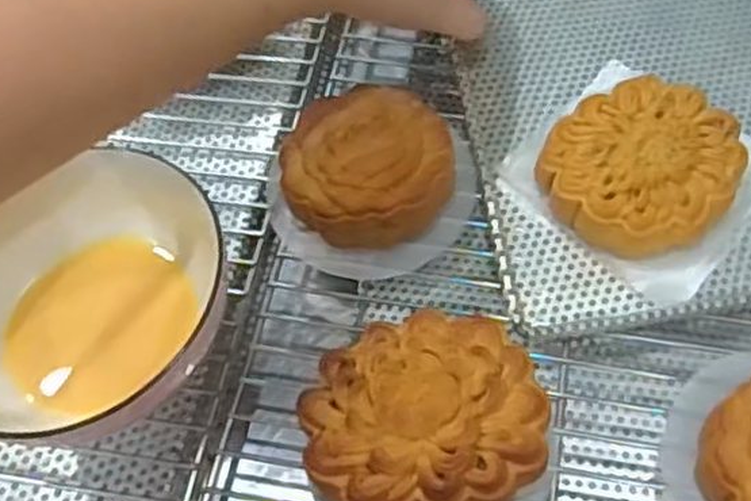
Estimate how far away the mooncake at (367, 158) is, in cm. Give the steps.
Endpoints: (278, 165), (455, 165)
Real span: about 7.9 cm
Span in the image = 455 - 278 = 177 px
Focal length: about 860 px
Distance = focal length * real span / span in the image = 860 * 7.9 / 177 = 38.4 cm
